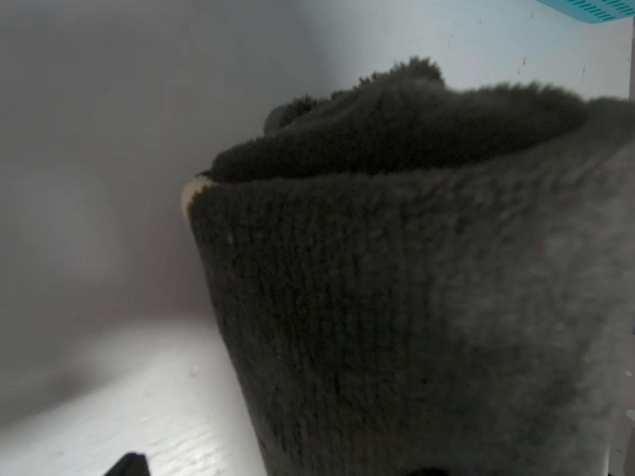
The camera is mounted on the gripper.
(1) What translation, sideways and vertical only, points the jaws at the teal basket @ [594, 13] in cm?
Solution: right: 25.8; up: 15.0
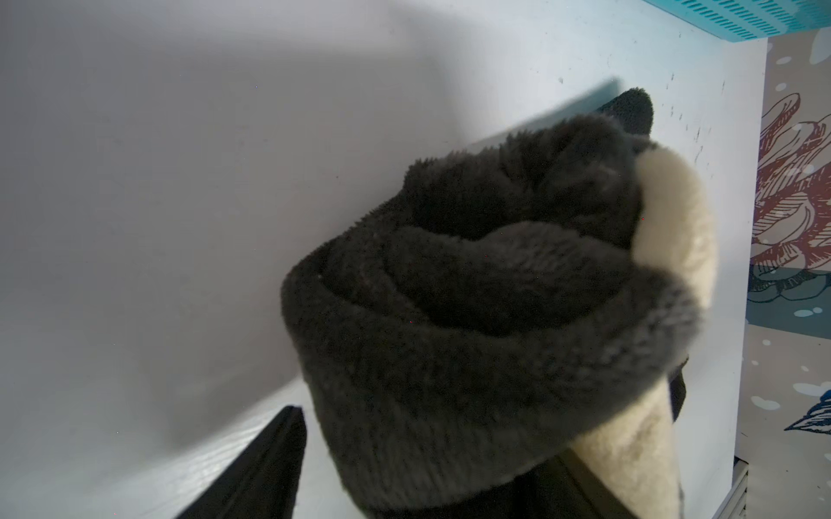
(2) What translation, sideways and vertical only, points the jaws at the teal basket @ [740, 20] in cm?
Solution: right: 26.0; up: 14.0
